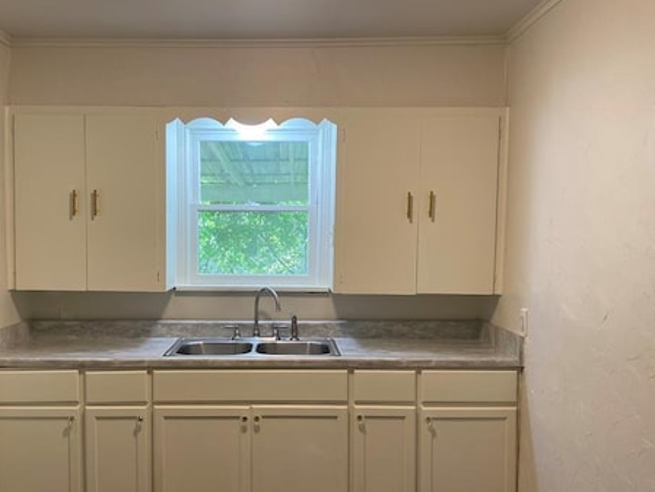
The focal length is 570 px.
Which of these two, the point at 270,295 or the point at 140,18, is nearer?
the point at 140,18

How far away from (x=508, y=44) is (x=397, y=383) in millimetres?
1731

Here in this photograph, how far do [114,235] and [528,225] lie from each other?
1946 mm

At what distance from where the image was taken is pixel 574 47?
2.28 meters

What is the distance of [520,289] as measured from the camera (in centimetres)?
270

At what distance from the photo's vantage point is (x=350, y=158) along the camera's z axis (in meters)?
2.88

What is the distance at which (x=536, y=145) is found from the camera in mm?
2587

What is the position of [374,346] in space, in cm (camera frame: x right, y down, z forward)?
(23, 51, 289)

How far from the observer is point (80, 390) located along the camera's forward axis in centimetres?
248

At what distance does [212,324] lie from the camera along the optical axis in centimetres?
306

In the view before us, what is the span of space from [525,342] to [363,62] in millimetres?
1558

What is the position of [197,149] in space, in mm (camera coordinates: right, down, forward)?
(-732, -538, 3209)

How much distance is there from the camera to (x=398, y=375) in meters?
2.61

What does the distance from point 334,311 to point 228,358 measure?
777mm

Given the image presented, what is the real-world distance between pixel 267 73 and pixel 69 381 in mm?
1780

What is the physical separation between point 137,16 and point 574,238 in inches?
80.1

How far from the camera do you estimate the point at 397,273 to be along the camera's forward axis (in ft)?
9.54

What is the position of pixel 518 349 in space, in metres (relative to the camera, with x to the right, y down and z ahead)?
(0.86, 0.47, 2.66)

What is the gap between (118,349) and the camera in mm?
2701
